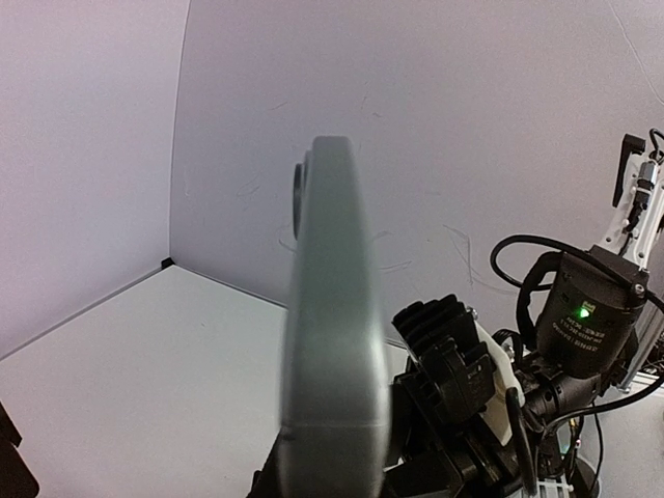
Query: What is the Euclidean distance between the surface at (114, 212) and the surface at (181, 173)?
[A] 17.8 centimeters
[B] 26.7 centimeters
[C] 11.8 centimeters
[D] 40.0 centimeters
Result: [A]
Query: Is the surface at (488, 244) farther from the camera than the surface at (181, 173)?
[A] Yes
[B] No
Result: [B]
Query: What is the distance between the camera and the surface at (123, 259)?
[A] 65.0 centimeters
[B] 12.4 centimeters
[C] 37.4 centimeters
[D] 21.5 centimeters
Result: [A]
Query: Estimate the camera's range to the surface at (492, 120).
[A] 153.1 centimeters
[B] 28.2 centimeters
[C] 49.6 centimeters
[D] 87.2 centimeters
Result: [C]
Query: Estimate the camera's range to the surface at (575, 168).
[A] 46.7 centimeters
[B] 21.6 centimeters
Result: [A]
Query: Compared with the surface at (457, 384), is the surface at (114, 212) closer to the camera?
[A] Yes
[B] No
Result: [B]
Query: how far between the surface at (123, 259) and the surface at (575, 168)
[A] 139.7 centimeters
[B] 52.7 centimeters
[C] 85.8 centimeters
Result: [C]
